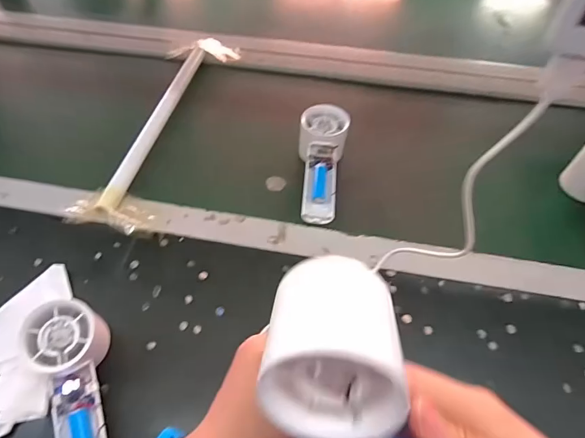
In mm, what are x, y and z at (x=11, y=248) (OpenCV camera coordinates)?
(-300, 32, 398)

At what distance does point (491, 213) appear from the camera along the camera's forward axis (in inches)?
19.81

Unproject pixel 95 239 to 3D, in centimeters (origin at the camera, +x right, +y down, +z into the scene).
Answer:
(-21.4, 2.2, 41.2)

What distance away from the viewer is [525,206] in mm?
478

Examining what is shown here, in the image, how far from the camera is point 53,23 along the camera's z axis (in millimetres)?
814

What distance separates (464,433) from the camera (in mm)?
178

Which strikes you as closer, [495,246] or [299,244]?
[299,244]

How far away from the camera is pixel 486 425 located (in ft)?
0.583

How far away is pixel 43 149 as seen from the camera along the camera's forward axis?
0.568m

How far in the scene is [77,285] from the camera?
0.375m

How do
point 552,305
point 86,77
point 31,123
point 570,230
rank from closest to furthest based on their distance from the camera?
point 552,305, point 570,230, point 31,123, point 86,77

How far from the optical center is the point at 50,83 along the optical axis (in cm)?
60.2

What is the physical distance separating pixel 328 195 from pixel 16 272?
1.101ft

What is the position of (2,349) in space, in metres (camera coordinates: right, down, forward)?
(-0.266, 0.119, 0.342)

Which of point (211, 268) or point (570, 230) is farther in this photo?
point (570, 230)

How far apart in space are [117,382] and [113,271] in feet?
0.366

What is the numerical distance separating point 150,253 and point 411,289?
10.72 inches

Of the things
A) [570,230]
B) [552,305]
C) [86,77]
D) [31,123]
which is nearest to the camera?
[552,305]

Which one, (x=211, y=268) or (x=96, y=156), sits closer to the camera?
(x=211, y=268)

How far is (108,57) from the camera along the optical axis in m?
0.651

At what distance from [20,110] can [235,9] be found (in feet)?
3.410

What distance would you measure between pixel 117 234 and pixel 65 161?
0.827ft

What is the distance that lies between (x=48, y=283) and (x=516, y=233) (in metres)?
0.516
